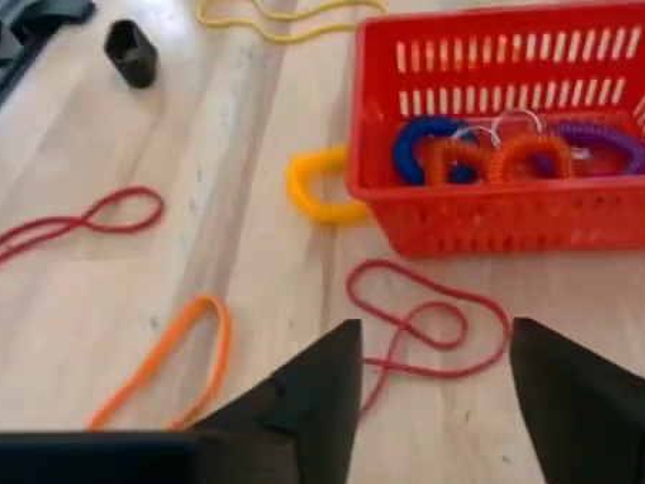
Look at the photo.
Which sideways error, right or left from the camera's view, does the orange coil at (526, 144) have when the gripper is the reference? right
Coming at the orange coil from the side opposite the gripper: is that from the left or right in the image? right
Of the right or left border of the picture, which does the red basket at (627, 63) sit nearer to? right
